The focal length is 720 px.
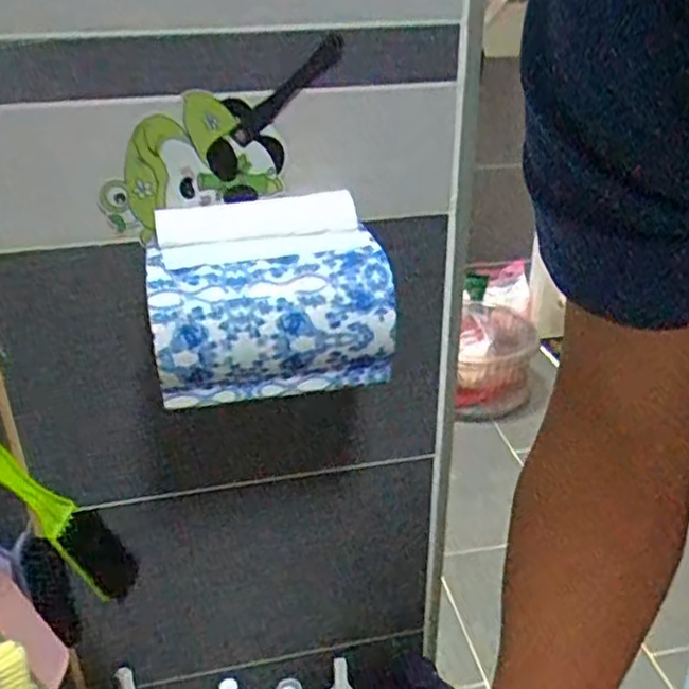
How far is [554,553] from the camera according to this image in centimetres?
41.3

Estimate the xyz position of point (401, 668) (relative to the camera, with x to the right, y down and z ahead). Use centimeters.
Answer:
(8.1, 46.5, 103.6)

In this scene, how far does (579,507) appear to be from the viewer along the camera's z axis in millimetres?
409

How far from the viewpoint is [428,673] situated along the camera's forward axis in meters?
1.020

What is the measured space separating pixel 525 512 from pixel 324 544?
1.839 ft

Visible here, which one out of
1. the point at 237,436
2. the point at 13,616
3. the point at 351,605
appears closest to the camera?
the point at 13,616

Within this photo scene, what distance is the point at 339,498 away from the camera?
2.949ft

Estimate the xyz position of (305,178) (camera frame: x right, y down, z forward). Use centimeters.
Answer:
(-3.6, -15.6, 67.8)

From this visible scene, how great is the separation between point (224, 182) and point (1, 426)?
369 millimetres

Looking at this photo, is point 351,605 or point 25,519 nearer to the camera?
point 25,519

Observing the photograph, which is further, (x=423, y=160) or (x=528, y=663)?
(x=423, y=160)

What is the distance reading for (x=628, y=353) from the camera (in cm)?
39.0

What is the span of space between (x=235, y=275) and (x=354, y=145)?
0.588ft

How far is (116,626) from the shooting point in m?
0.889

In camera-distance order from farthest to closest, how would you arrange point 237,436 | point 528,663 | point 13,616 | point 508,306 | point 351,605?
point 508,306 → point 351,605 → point 237,436 → point 13,616 → point 528,663

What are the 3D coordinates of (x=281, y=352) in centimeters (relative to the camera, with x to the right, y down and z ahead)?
(-5.4, 0.7, 62.0)

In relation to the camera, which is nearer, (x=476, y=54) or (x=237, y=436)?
(x=476, y=54)

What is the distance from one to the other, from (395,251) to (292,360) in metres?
0.182

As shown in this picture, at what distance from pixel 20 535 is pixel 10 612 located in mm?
66

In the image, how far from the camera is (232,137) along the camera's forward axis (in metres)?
0.651

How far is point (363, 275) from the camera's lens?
0.625 m

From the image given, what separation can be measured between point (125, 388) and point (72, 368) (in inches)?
2.52

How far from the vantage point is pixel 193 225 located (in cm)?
65.6
